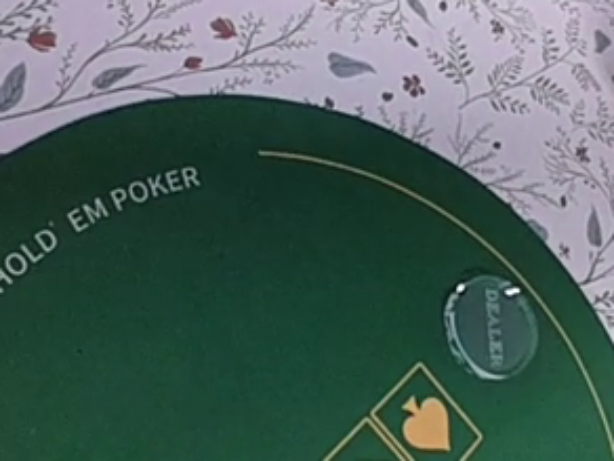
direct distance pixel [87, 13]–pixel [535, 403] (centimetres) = 34.0
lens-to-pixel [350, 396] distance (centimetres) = 35.5
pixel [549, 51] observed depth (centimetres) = 52.2
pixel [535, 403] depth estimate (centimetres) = 39.5
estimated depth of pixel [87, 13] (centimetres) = 38.2
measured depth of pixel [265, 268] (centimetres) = 36.5
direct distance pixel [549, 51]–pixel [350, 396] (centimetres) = 32.4
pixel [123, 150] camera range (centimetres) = 36.0
